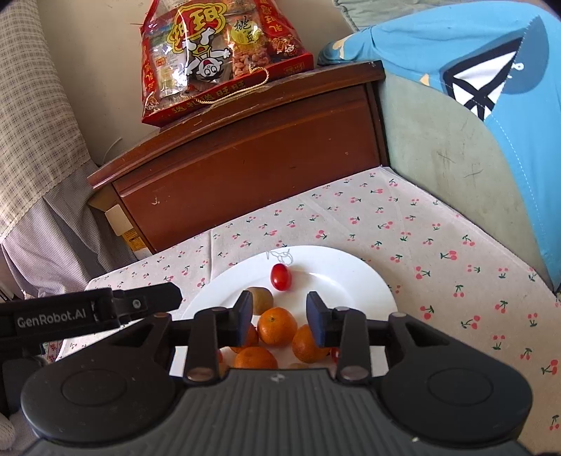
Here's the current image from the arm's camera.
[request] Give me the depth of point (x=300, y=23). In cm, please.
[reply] 54.0
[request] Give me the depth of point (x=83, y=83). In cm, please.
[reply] 55.8
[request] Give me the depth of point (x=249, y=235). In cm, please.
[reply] 35.3
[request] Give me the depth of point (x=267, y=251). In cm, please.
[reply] 29.0
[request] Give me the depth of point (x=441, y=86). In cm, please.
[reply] 18.6
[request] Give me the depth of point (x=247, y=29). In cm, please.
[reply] 40.2
